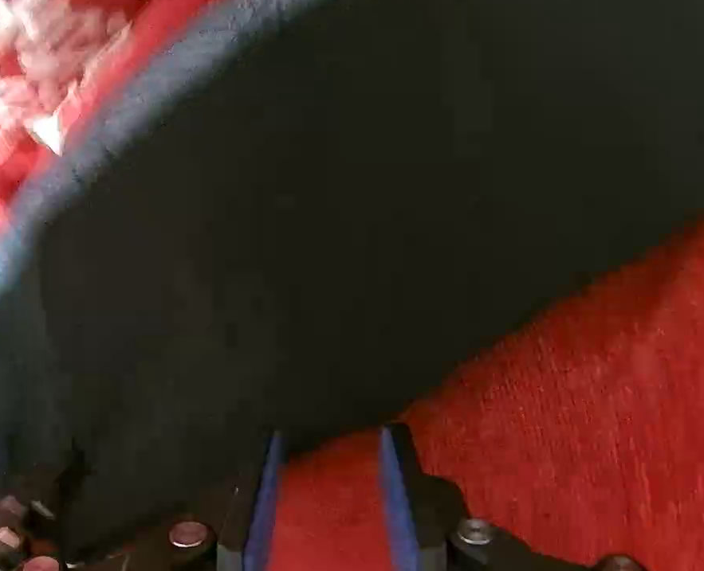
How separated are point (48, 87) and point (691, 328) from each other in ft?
1.217

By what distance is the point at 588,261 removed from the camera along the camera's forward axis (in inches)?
5.01

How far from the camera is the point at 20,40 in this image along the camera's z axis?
219 millimetres

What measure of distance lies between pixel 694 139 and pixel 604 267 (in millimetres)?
49

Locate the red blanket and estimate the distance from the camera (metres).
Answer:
[660,413], 0.111 metres

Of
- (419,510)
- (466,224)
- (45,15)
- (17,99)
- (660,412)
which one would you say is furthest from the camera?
(17,99)

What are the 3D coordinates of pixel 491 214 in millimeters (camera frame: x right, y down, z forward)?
(41, -21, 141)

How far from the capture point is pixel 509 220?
0.138 m

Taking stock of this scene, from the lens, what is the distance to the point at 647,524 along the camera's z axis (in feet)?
0.349

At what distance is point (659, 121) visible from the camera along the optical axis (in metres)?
0.117

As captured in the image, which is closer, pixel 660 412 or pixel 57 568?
pixel 57 568

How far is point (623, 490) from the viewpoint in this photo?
0.367 feet

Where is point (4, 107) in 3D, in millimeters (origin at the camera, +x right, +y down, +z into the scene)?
(-243, -132, 267)

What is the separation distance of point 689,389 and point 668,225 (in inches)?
1.77

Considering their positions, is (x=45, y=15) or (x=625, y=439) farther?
(x=45, y=15)

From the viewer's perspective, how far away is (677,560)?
0.099 m

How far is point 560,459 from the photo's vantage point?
0.123 metres

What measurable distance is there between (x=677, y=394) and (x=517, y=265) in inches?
2.35

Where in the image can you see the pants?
(421, 158)
